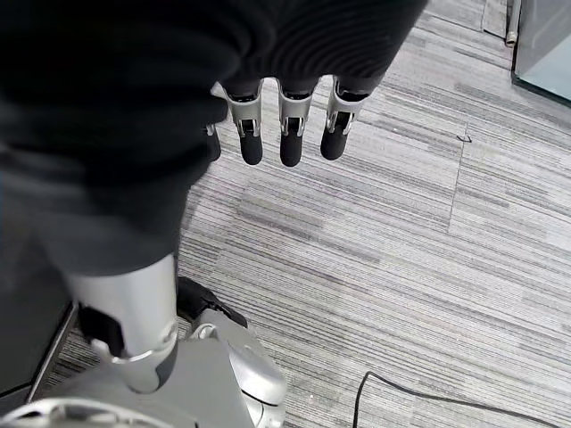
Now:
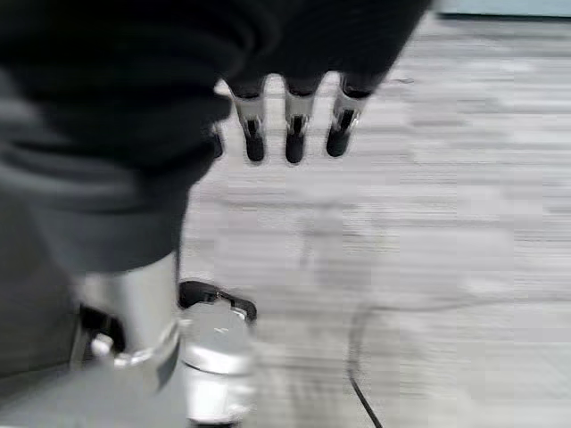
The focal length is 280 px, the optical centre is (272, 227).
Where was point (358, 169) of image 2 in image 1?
[387, 220]
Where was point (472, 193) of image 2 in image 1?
[492, 282]
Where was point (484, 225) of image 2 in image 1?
[494, 318]
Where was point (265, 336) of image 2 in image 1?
hidden
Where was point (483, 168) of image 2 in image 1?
[509, 260]
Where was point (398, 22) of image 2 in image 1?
on the gripper
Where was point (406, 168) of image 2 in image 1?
[435, 235]
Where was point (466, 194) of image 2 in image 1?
[486, 281]
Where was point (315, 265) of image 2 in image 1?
[314, 309]
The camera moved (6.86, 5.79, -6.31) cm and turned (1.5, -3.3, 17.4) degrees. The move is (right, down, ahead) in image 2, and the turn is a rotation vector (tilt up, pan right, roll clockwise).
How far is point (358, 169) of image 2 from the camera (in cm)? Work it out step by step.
Match in image 1: (387, 220)
Lens distortion: small
Without the rotation = (387, 220) rotated by (-1.5, 3.3, -17.4) degrees = (399, 190)
Shift in x = 399 − 358 = 41 px
Pixels from centre = 399 − 272 = 127 px
Depth = (focal length × move right − pixels from centre × move ahead) ÷ shift = (280 × 6.86 − 127 × (-6.31)) ÷ 41 = (1920.8 − (-801.37)) ÷ 41 = 2722.17 ÷ 41 = 66.4 cm
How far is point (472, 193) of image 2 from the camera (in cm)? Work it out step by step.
Match in image 1: (492, 282)
Lens distortion: small
Without the rotation = (492, 282) rotated by (-1.5, 3.3, -17.4) degrees = (528, 218)
Shift in x = 528 − 472 = 56 px
Pixels from centre = 528 − 272 = 256 px
Depth = (focal length × move right − pixels from centre × move ahead) ÷ shift = (280 × 6.86 − 256 × (-6.31)) ÷ 56 = (1920.8 − (-1615.36)) ÷ 56 = 3536.16 ÷ 56 = 63.1 cm
